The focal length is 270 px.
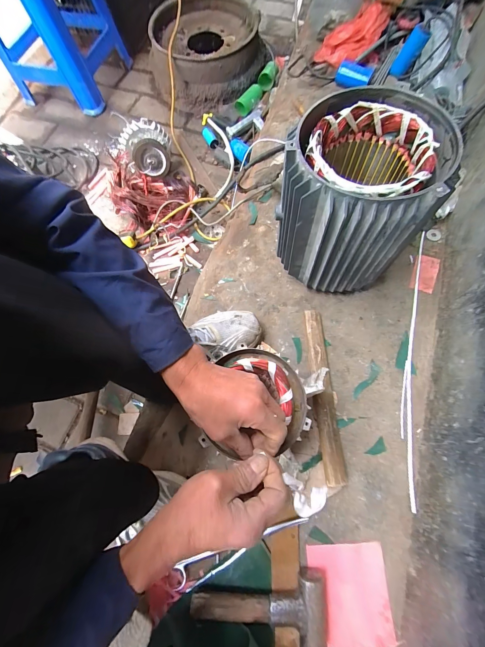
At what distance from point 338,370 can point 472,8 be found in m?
1.14

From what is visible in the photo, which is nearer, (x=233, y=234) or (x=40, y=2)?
(x=233, y=234)

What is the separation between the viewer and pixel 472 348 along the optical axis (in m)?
0.44

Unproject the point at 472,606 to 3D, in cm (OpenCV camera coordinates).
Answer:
(27.7, 34.1, 32.0)

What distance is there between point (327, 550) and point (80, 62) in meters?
1.66

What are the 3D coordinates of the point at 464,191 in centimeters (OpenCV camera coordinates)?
(50.2, -29.9, 60.1)

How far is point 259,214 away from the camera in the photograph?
690mm

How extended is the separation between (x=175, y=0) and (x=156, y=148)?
804 millimetres

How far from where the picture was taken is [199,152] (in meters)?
1.00

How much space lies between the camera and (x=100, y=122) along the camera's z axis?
3.441 ft

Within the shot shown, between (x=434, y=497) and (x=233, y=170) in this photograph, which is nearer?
(x=434, y=497)

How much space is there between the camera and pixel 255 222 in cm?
67.8

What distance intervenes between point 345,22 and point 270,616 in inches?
54.53

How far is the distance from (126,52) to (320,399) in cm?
173.0

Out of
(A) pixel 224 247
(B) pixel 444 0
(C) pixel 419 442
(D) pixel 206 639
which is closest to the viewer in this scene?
(D) pixel 206 639

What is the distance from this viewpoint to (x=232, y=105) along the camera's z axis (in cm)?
102.4

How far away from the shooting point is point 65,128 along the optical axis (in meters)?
1.08

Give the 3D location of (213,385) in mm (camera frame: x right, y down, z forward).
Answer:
(-32, 67, 287)

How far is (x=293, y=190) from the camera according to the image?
0.40 metres

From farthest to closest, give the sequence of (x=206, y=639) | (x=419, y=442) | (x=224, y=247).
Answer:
(x=224, y=247) → (x=419, y=442) → (x=206, y=639)

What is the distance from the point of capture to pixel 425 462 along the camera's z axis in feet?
1.51

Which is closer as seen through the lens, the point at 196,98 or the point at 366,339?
the point at 366,339

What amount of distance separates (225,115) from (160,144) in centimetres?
36.7
